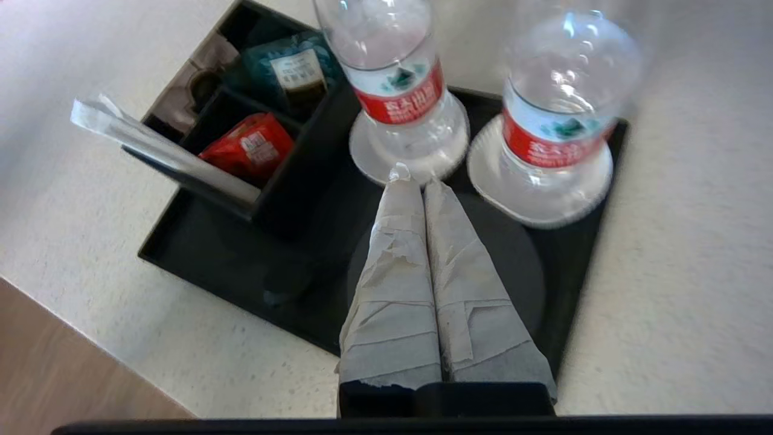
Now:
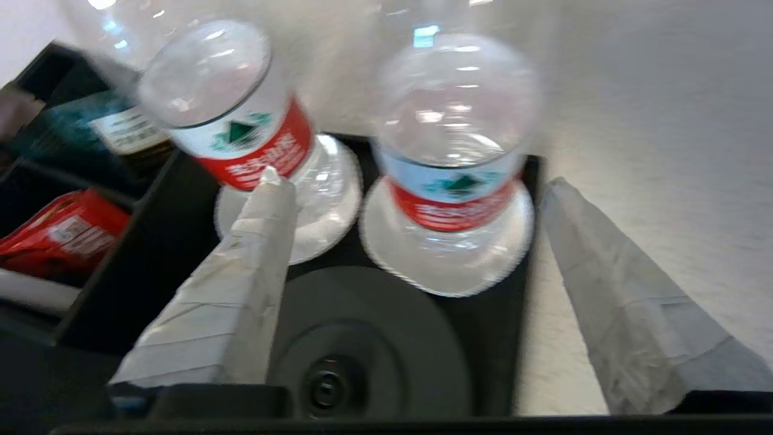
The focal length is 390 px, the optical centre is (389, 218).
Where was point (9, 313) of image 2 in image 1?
[219, 194]
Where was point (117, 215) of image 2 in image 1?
[283, 135]
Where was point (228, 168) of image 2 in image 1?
[383, 104]
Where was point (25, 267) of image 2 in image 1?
[223, 166]
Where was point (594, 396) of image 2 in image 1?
[639, 309]
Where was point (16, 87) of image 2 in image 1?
[217, 32]
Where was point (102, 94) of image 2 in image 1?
[282, 40]
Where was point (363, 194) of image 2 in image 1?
[471, 138]
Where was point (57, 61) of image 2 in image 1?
[247, 12]
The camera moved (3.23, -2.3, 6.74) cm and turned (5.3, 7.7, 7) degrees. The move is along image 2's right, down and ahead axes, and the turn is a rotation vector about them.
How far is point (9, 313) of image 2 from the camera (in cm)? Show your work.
In image 1: (219, 194)
Lens distortion: small
Without the rotation = (219, 194) rotated by (-5.3, -7.7, -7) degrees = (153, 255)
Parallax in x = 153 - 9 = 144 px
Pixels from centre = 153 - 389 = -236 px
Depth = (focal length × move right - pixels from centre × move ahead) / parallax = (390 × 3.23 - (-236) × 6.74) / 144 = (1259.7 - (-1590.64)) / 144 = 2850.34 / 144 = 19.8 cm
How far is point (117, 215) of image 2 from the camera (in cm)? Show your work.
In image 1: (283, 135)
Lens distortion: small
Without the rotation = (283, 135) rotated by (-5.3, -7.7, -7) degrees = (219, 186)
Parallax in x = 219 - 117 = 102 px
Pixels from centre = 219 - 389 = -170 px
Depth = (focal length × move right - pixels from centre × move ahead) / parallax = (390 × 3.23 - (-170) × 6.74) / 102 = (1259.7 - (-1145.8)) / 102 = 2405.5 / 102 = 23.6 cm
